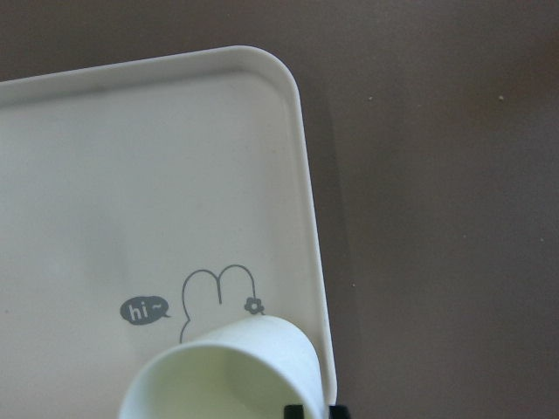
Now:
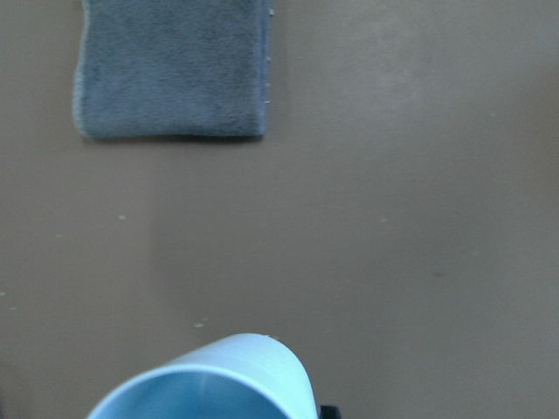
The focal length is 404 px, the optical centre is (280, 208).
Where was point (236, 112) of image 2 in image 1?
out of view
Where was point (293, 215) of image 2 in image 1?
out of view
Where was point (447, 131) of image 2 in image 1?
out of view
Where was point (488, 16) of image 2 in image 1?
out of view
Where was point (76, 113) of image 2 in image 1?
out of view
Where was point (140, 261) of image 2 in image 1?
out of view
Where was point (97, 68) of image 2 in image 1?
out of view
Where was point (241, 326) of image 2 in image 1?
out of view
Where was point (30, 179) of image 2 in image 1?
out of view
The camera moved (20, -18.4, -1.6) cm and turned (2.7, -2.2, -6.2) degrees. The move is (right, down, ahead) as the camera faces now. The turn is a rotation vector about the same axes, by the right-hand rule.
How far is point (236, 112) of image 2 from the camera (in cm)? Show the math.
Same point in image 1: out of view, so can't triangulate
Depth ≈ 25.0 cm
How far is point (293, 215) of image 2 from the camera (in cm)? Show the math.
Same point in image 1: out of view, so can't triangulate
Depth ≈ 25.1 cm
